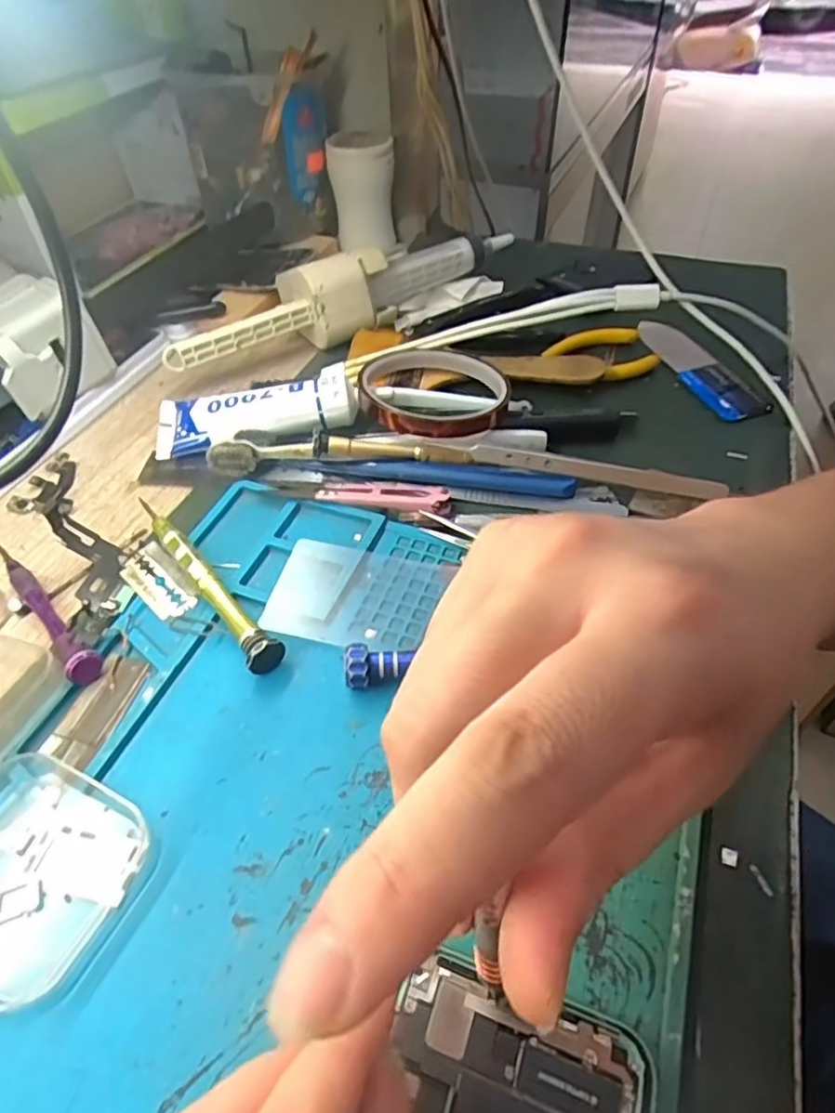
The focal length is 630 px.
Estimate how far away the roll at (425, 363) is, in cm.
36.5
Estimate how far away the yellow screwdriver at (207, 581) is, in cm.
28.5
